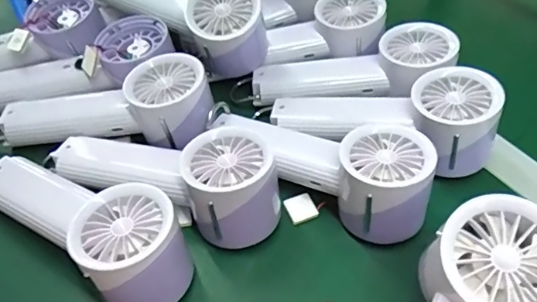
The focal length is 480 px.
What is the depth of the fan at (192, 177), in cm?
34.1
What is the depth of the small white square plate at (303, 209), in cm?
35.8
